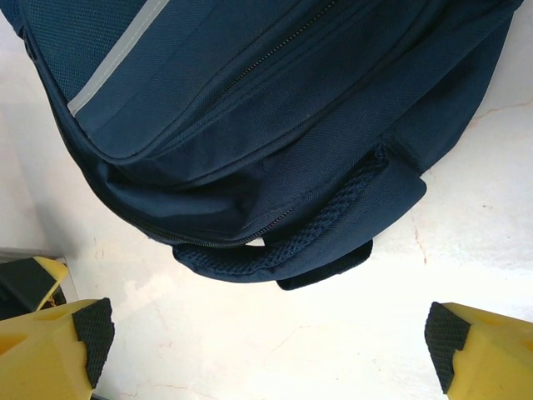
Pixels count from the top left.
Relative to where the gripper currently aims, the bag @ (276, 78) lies 0.3 cm right and 5.6 cm up.
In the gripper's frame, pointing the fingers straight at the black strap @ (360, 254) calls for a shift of 4.8 cm right and 3.0 cm down.
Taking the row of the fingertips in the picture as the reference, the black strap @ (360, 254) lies above it.
